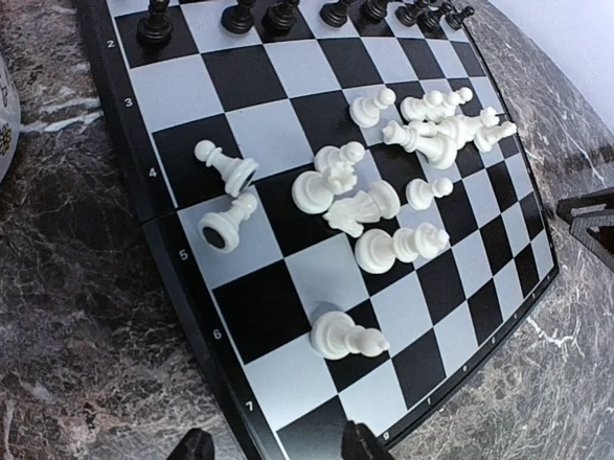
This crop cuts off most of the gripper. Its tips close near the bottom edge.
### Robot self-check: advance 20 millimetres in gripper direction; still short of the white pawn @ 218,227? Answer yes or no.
Yes

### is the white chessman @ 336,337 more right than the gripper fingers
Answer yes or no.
Yes

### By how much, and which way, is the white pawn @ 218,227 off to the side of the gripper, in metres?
About 0.020 metres left.

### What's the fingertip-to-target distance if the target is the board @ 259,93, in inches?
That's about 5.3 inches.

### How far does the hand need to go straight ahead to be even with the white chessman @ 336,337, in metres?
About 0.047 metres along the axis.

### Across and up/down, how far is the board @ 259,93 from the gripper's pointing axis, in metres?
It's 0.008 metres left and 0.091 metres up.

